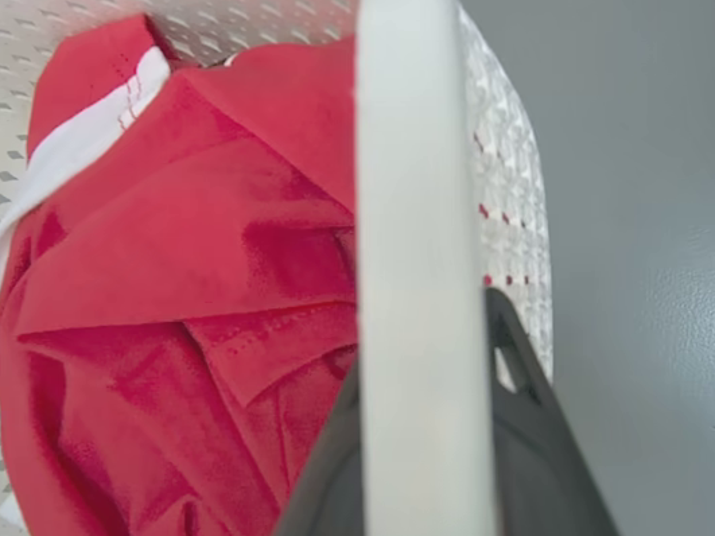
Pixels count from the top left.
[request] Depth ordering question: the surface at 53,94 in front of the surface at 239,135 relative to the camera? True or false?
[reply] False
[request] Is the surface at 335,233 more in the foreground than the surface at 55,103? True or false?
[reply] True
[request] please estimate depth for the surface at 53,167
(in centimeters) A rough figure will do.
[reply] 21
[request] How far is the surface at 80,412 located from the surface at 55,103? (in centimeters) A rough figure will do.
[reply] 10
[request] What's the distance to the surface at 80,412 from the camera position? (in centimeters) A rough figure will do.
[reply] 17
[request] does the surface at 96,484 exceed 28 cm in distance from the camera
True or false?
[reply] False
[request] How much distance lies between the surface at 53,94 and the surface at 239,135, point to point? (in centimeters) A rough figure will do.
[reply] 8
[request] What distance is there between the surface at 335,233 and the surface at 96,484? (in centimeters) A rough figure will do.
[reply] 9
